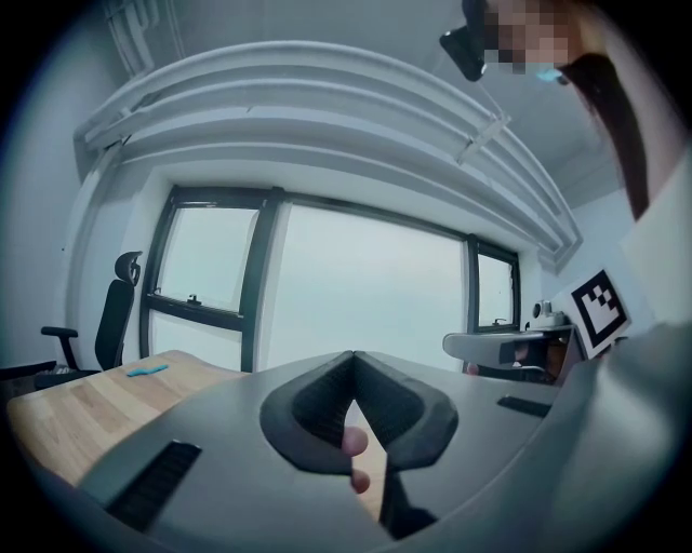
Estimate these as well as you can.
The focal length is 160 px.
Input: Which is farther from the spot the photo was taken from, the surface at <212, 174> or the surface at <470, 189>? Use a full sentence.
Output: Of the surface at <212, 174> and the surface at <470, 189>, the one farther from the camera is the surface at <470, 189>.
Input: Estimate the distance from the camera to the surface at <442, 166>. Answer in centimeters. Round it. Use a full sentence.
Output: Measured from the camera, the surface at <442, 166> is 90 cm away.
Input: How far is the surface at <442, 166> located from the surface at <418, 324>? Answer in centimeters. Round it. Use a full sentence.
Output: The vector from the surface at <442, 166> to the surface at <418, 324> has a length of 115 cm.
Input: Find the depth of the surface at <397, 254>. Answer in centimeters. Round it. Use a full sentence.
Output: The camera sees the surface at <397, 254> at a depth of 119 cm.
